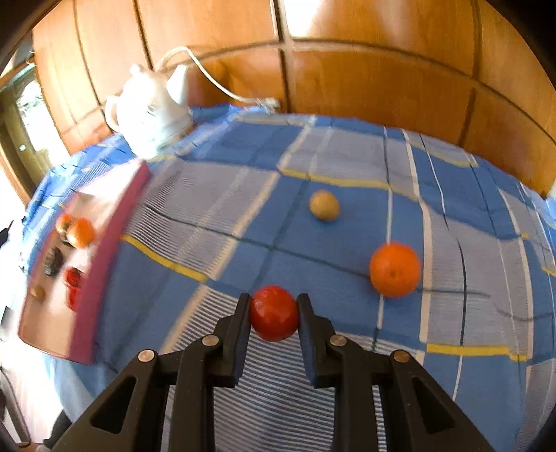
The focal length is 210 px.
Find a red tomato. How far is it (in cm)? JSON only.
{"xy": [275, 316], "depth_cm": 10.2}
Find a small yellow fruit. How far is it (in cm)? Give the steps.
Location: (323, 203)
Edge pixels: (309, 205), (339, 205)
Span in pixels = 339 − 309 = 30 px
Actual span ≈ 2.7 cm
Distance = focal length × actual span ÷ span in pixels = 210 × 2.7 ÷ 30 = 18.9 cm
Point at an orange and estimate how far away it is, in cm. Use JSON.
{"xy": [394, 267], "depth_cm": 12.4}
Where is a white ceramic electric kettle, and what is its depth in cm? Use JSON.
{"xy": [151, 113], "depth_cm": 28.5}
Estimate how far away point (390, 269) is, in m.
0.126
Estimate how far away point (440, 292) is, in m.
0.131
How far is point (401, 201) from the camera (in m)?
0.190
